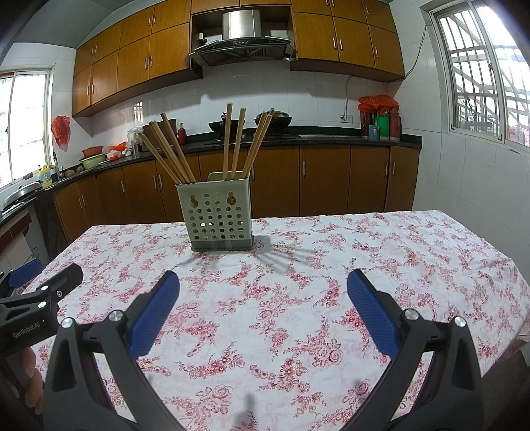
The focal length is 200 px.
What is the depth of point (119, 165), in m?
1.45
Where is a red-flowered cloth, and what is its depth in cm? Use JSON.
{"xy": [262, 343], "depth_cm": 21.1}
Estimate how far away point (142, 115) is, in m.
1.80
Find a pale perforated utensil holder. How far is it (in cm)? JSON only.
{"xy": [216, 207], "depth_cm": 36.4}
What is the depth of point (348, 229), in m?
0.46
